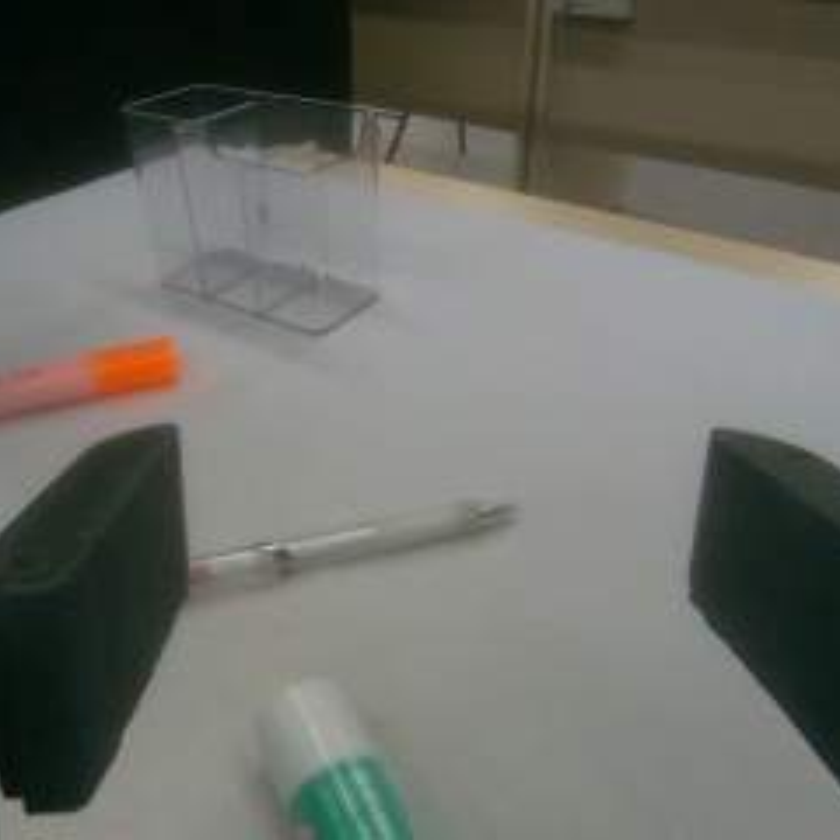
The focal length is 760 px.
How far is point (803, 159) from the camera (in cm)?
153.1
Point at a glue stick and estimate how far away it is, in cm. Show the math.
Pixel: (337, 778)
Endpoints: (277, 792), (375, 752)
Apparent size = √((375 - 277)² + (792 - 752)²) = 106 px
Actual size ≈ 2.5 cm
Distance = focal length · actual size / apparent size = 760 · 2.5 / 106 = 17.9 cm
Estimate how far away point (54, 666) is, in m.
0.068
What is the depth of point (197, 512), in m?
0.290
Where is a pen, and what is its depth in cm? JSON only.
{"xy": [348, 537], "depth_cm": 27.1}
